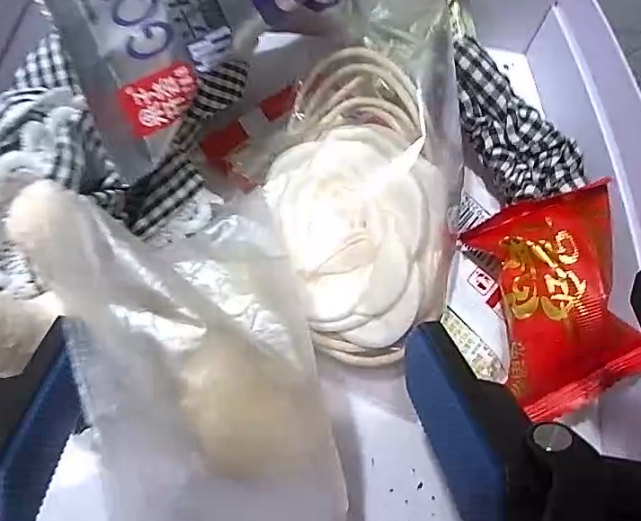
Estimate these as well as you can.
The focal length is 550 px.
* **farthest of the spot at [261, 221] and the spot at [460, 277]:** the spot at [460, 277]
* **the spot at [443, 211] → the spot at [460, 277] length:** 2.8 cm
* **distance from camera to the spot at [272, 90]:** 19.8 cm
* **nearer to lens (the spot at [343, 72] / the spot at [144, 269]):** the spot at [144, 269]
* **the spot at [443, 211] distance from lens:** 15.7 cm
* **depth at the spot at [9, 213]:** 10.4 cm
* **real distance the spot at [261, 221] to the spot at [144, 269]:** 4.6 cm
